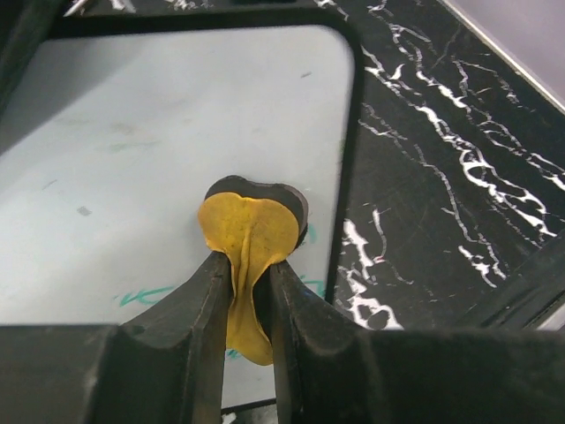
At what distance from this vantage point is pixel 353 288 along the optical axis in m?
0.268

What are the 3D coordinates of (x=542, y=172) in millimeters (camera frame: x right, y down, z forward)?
(219, -33, 337)

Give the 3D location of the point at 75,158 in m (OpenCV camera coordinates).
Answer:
(-0.066, -0.017, 0.116)

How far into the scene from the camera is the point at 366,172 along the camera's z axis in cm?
30.8

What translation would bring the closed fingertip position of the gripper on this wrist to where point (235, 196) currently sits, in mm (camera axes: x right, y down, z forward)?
(-1, -24, -27)

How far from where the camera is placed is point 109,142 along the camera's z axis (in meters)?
0.116

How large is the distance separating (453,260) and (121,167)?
0.250 metres

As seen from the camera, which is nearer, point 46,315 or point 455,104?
point 46,315

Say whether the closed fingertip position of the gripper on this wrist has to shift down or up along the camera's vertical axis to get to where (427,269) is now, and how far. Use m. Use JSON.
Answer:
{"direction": "down", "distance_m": 0.023}

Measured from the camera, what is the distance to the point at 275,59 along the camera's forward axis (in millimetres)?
116

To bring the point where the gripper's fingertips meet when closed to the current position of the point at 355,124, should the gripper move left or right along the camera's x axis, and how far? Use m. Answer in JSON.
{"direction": "right", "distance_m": 0.039}

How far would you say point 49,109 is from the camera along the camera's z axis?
0.107 m

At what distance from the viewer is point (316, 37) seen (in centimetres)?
11.5

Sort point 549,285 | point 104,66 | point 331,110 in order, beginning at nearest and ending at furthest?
point 104,66 < point 331,110 < point 549,285

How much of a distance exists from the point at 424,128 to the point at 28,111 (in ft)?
0.999

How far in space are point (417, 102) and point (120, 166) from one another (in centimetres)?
29.5

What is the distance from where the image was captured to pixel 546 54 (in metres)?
0.396

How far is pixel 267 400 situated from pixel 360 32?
0.330m

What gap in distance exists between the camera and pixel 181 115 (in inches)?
4.63

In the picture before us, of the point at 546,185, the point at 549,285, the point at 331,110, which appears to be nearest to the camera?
the point at 331,110

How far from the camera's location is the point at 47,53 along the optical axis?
0.325 feet

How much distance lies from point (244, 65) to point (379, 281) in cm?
20.0

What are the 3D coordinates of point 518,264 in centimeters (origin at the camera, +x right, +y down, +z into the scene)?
(17.6, 4.0, 29.7)

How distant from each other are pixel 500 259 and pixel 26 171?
308 mm

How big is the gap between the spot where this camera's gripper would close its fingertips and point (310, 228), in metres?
0.029

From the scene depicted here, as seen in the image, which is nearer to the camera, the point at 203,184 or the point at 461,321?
the point at 203,184
